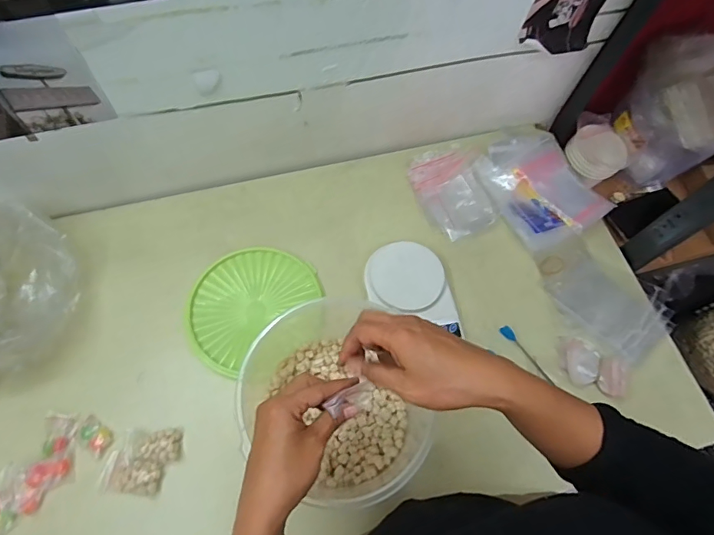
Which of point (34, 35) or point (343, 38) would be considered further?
point (343, 38)

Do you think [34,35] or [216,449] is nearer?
[34,35]

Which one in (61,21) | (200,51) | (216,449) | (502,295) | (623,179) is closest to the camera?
(61,21)

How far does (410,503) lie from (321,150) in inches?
21.23

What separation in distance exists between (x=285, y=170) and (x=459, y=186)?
30.6 cm

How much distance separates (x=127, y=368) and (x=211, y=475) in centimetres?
20.6

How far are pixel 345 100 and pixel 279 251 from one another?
26.9 centimetres

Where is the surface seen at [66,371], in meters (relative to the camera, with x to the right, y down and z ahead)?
(-0.422, 0.149, 0.637)

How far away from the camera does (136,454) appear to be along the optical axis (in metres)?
0.60

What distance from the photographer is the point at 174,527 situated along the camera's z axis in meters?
0.59

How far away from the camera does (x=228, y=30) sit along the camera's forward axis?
0.53 metres

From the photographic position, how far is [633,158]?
86.9cm

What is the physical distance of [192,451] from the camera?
62.6 cm

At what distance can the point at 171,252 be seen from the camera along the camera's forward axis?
2.443ft

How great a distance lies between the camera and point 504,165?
78.8 cm

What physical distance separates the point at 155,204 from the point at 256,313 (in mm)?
274

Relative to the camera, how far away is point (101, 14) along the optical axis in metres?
0.47

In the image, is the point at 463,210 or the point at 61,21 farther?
the point at 463,210

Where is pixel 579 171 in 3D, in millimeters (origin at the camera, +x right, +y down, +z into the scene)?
(431, -188, 873)

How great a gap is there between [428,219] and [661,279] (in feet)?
3.31

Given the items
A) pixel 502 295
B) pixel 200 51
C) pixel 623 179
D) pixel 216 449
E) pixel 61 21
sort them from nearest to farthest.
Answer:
pixel 61 21 → pixel 200 51 → pixel 216 449 → pixel 502 295 → pixel 623 179

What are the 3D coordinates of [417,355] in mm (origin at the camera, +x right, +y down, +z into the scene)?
(48, 71, 363)

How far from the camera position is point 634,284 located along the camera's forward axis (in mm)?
748
